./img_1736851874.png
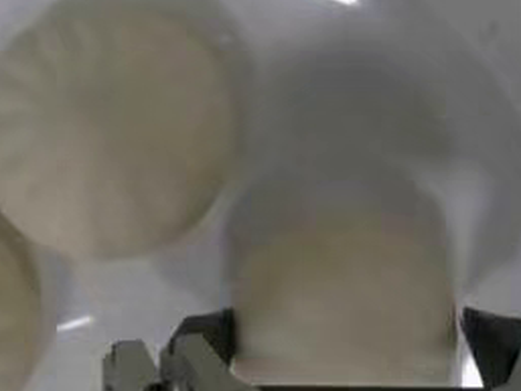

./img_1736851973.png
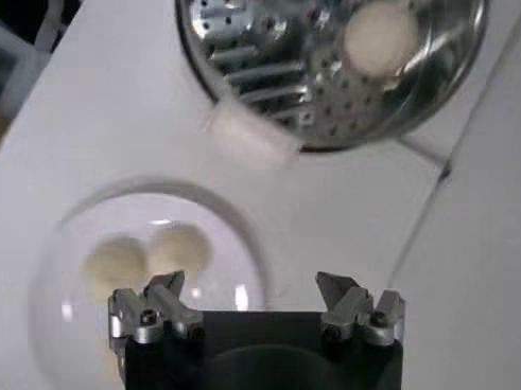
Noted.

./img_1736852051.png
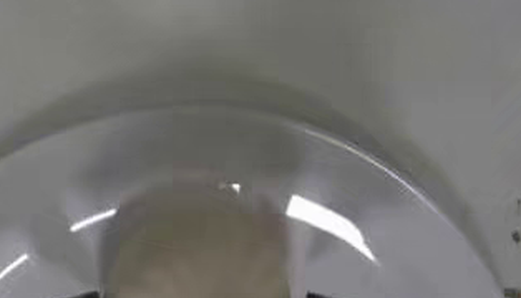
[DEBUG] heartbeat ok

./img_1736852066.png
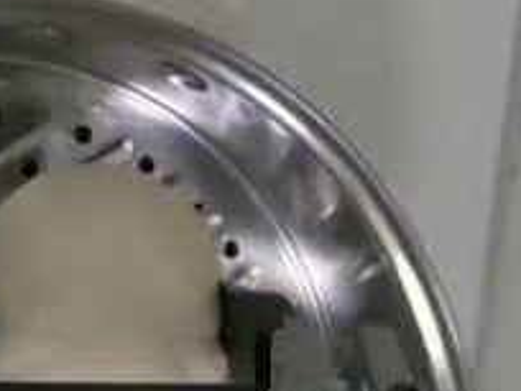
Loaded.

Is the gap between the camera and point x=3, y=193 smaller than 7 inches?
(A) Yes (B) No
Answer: (B)
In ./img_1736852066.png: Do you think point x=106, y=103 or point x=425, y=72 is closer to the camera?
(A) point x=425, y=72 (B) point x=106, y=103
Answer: (B)
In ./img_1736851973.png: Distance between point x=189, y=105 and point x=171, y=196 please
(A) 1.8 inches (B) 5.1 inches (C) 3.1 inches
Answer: (B)
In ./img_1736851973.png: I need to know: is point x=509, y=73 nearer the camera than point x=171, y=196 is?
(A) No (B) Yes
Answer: (A)
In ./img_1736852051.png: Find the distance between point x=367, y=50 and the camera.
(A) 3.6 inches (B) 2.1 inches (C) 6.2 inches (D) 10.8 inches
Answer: (D)
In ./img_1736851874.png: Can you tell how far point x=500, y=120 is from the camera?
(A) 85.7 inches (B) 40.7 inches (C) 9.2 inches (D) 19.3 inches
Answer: (C)
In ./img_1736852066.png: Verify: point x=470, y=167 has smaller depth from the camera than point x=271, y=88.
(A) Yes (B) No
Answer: (B)
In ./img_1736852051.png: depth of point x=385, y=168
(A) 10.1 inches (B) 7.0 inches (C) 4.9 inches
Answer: (A)
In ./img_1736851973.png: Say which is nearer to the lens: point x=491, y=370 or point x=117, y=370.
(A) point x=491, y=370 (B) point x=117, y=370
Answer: (B)
